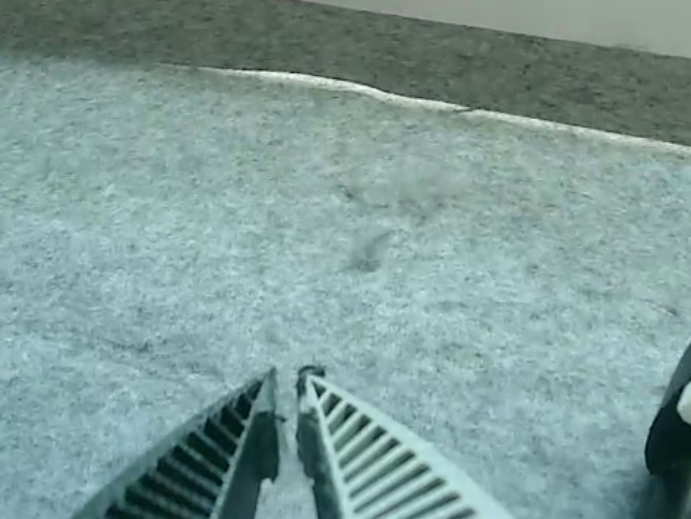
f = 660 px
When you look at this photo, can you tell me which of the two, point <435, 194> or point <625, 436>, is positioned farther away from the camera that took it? point <435, 194>
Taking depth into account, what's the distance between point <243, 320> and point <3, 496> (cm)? about 10 centimeters
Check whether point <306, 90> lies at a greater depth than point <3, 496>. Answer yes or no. yes
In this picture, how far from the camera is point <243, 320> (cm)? about 25 centimeters
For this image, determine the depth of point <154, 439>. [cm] about 21 centimeters
